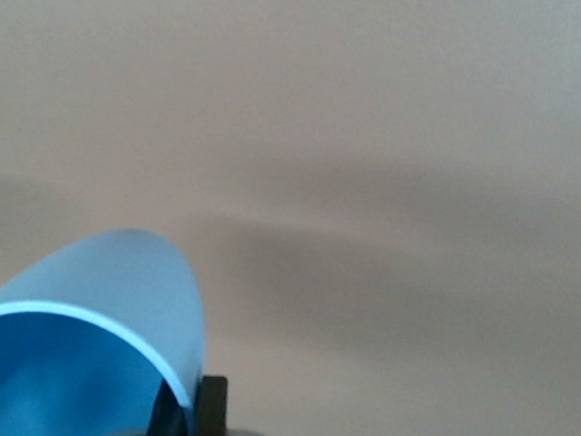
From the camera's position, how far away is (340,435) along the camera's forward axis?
1.451ft

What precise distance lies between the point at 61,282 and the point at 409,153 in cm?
27.4

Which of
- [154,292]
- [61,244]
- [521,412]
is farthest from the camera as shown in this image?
[521,412]

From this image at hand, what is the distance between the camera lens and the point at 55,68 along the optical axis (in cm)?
33.1

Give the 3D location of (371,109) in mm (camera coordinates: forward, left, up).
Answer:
(358, -52, 70)

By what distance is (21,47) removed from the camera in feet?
1.067

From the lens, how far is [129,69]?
0.336 meters

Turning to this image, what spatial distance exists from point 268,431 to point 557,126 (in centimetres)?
30.5

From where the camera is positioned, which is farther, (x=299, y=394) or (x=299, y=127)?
(x=299, y=394)

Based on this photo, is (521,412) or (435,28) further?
(521,412)

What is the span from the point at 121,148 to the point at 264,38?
0.116 m

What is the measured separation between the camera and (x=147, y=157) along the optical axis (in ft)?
1.166

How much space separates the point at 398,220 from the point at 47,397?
10.33 inches

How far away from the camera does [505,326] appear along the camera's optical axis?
1.379 ft

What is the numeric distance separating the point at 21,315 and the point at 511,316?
347 millimetres

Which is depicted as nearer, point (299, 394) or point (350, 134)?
point (350, 134)

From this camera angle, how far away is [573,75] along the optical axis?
1.189ft

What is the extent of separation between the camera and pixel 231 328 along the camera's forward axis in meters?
0.402

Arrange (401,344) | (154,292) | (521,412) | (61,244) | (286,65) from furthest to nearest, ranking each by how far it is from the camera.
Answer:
(521,412)
(401,344)
(61,244)
(286,65)
(154,292)

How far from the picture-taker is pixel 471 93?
36.1 cm

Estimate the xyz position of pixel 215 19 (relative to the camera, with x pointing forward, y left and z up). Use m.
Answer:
(0.331, 0.047, 0.122)

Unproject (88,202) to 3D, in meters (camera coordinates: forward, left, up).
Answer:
(0.362, 0.138, 0.011)

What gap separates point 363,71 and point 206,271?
17.2 centimetres
